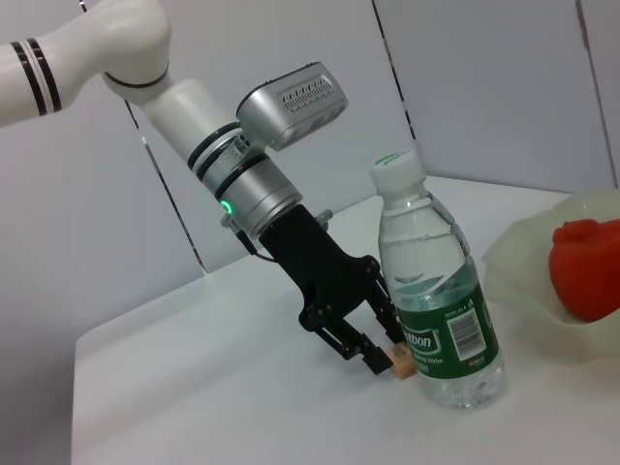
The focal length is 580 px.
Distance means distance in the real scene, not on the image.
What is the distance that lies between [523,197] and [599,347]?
0.372 meters

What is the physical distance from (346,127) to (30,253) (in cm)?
50.5

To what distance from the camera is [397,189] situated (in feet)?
1.206

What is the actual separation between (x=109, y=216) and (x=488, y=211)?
0.533 m

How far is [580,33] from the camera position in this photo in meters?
0.578

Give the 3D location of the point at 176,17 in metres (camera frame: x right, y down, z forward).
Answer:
(-0.197, -0.305, 0.835)

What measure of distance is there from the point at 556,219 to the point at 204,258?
56.7 cm

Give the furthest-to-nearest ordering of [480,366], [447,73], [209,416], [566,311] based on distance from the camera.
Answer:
[447,73] > [209,416] > [566,311] > [480,366]

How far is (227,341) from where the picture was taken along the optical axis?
25.63 inches

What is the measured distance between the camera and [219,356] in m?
0.624

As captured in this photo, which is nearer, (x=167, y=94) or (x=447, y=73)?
(x=167, y=94)

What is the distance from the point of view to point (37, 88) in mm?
419

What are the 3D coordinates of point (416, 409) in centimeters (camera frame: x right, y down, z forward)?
(7.2, 12.6, 42.5)

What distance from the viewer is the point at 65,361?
2.856 feet

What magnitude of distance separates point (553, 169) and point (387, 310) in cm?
33.9

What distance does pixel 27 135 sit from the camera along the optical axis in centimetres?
80.5

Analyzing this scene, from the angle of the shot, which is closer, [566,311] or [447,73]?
[566,311]

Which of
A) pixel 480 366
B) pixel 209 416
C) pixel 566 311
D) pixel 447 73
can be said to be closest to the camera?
pixel 480 366

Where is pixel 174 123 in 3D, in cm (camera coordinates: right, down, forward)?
(-11.4, -8.9, 47.3)

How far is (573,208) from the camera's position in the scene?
1.677 ft

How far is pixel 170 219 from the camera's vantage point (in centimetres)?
89.4

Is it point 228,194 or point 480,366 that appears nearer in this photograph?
point 480,366

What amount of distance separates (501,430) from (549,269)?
0.144 metres
